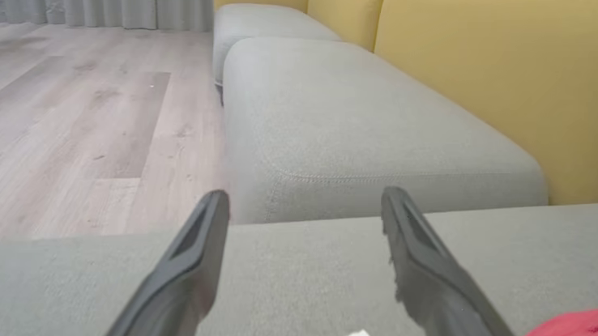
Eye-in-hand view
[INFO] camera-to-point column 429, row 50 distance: 4.1 feet.
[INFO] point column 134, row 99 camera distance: 6.0 feet.
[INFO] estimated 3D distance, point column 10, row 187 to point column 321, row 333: 3.8 feet.
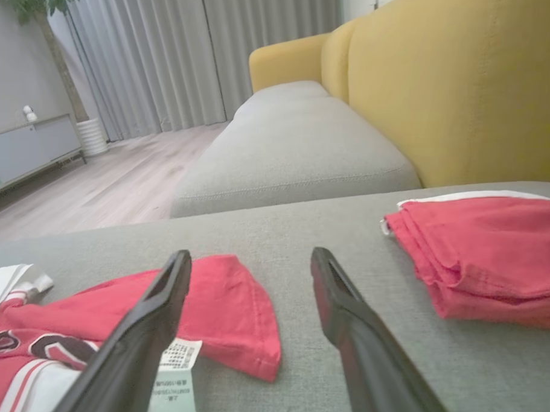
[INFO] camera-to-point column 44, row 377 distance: 0.5 feet.
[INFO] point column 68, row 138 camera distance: 8.9 feet.
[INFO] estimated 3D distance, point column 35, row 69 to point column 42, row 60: 0.5 feet.
